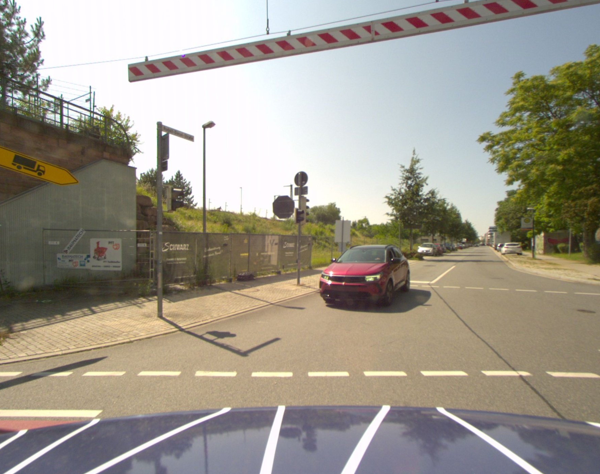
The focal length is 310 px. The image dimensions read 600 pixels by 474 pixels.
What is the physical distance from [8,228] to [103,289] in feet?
10.6

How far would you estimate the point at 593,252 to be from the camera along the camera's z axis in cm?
2032

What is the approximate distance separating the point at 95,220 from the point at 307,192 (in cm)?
818

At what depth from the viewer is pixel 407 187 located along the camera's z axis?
101 feet

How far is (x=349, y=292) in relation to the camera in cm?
817

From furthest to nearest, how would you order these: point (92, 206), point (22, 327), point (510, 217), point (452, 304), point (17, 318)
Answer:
1. point (510, 217)
2. point (92, 206)
3. point (452, 304)
4. point (17, 318)
5. point (22, 327)

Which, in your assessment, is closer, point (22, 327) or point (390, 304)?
point (22, 327)

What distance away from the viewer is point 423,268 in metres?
21.0

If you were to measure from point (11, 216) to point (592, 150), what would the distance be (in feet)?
97.4

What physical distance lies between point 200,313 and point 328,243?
117 feet

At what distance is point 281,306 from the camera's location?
28.9ft

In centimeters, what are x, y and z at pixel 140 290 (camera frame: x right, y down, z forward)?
(-474, 159, 882)

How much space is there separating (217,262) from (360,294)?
6.05 m

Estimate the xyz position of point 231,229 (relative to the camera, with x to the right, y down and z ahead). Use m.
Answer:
(-6.41, -0.62, 28.46)

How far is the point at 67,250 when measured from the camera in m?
9.17

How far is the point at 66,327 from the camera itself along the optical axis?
6.22 meters

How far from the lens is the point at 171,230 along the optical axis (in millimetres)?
15264

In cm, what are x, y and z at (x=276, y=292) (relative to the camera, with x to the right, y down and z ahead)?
(-85, 199, 1087)

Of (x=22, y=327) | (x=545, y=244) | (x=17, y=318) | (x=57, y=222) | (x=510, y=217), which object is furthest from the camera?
(x=510, y=217)

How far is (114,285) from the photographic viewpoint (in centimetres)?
1099

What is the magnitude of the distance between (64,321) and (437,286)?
40.4ft

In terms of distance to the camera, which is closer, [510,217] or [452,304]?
[452,304]

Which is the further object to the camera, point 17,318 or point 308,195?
point 308,195
